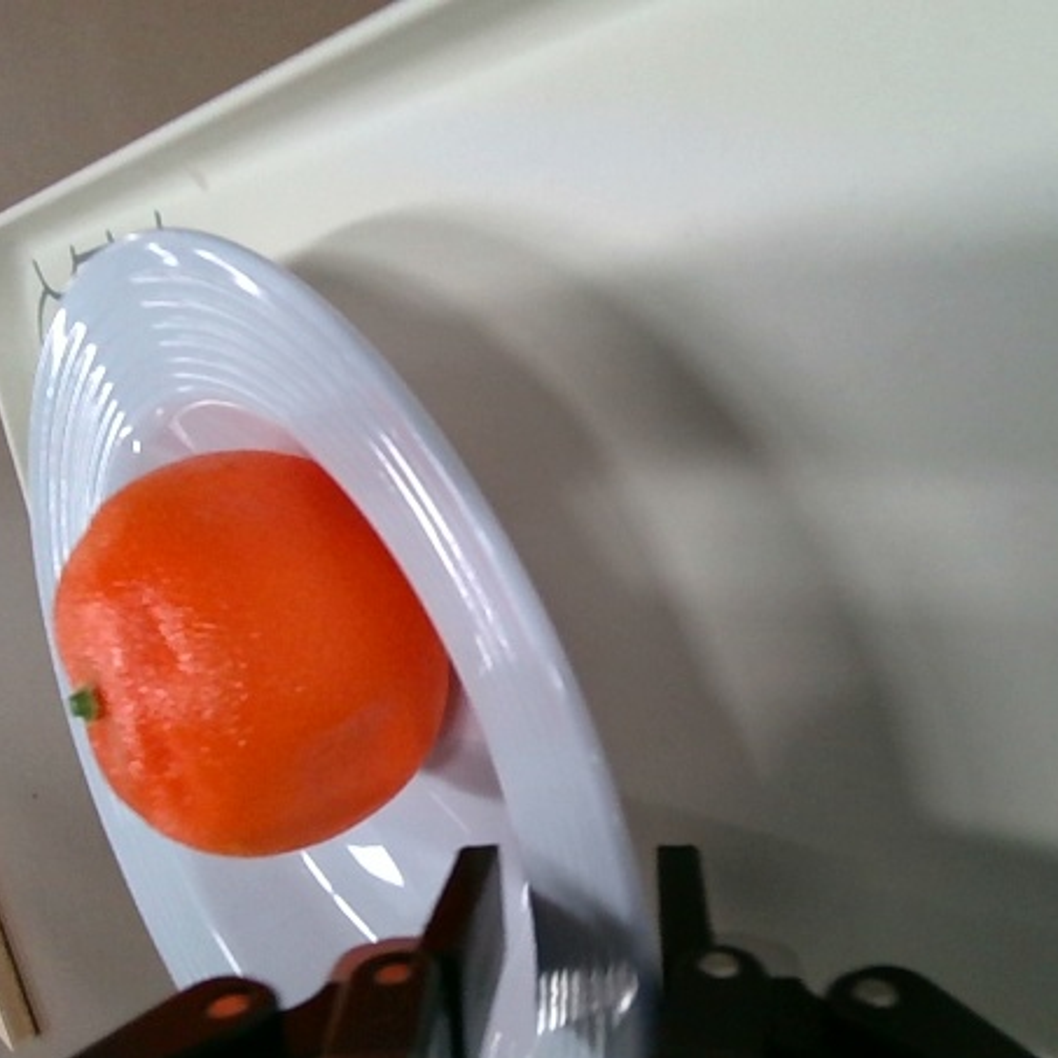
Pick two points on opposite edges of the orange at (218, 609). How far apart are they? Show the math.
True size ~ 7.0 cm
Edge pixels: (144, 476), (340, 829)
Size in the image = sqrt((340 - 144)**2 + (829 - 476)**2) = 404 px
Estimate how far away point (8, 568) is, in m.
0.388
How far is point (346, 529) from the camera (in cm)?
15.1
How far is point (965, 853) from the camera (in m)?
0.129
